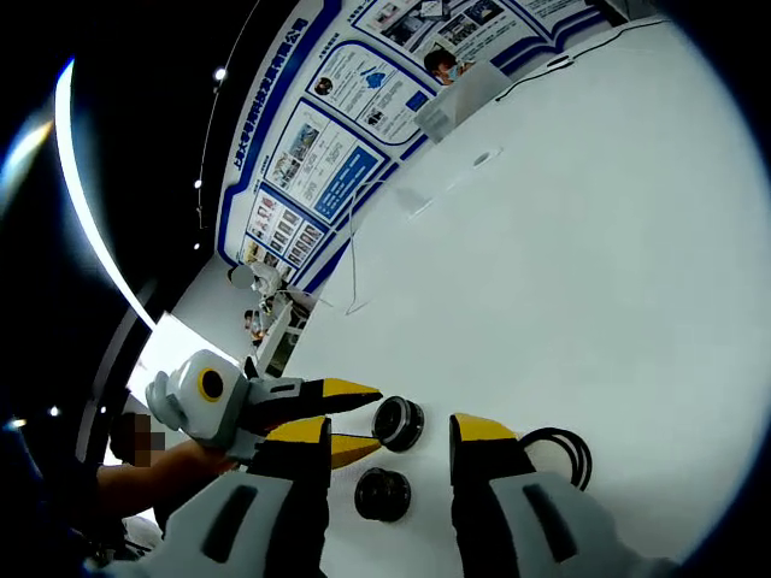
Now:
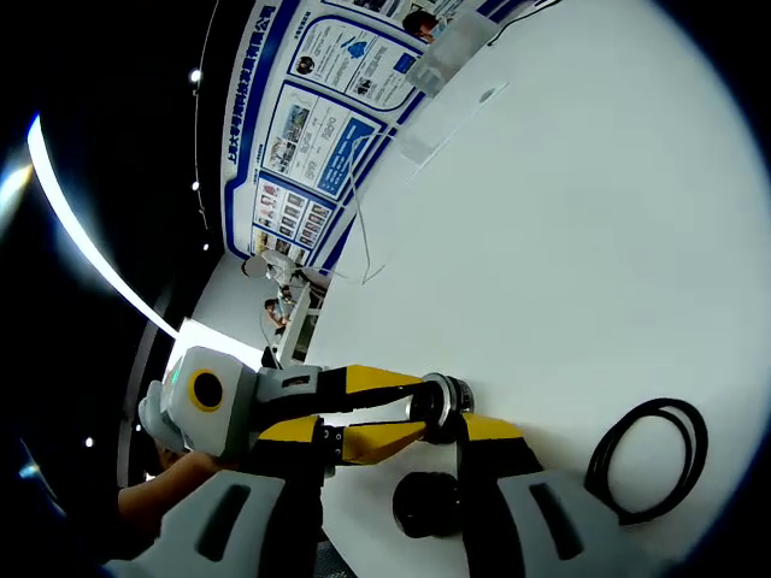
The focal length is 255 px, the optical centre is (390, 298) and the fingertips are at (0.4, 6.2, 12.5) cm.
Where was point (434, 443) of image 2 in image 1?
[393, 450]
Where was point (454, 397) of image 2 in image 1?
[408, 414]
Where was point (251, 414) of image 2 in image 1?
[241, 412]
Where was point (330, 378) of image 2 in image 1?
[310, 387]
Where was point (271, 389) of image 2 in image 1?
[261, 393]
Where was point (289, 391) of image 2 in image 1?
[277, 396]
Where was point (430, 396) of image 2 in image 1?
[391, 413]
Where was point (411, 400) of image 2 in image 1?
[376, 415]
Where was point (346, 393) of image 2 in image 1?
[322, 397]
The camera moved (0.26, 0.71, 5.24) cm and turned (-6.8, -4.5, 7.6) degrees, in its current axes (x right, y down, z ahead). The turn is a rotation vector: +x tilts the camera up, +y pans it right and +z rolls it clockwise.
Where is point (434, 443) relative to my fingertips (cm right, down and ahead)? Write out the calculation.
Same point in image 1: (393, 450)
Lens distortion: too large to triangulate
Depth by eye ≈ 13.1 cm
Right of the camera ≈ 2.6 cm
Down from the camera ≈ 8.6 cm
Offset = (right, down, depth) − fingertips = (2.6, 8.6, 13.1) − (0.4, 6.2, 12.5) = (2.2, 2.4, 0.6) cm
Between the fingers? no
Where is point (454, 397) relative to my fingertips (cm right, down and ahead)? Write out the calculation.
Same point in image 1: (408, 414)
Lens distortion: too large to triangulate
Depth by eye ≈ 12.3 cm
Right of the camera ≈ 3.3 cm
Down from the camera ≈ 5.2 cm
Offset = (right, down, depth) − fingertips = (3.3, 5.2, 12.3) − (0.4, 6.2, 12.5) = (2.9, -1.0, -0.2) cm
Between the fingers? maybe
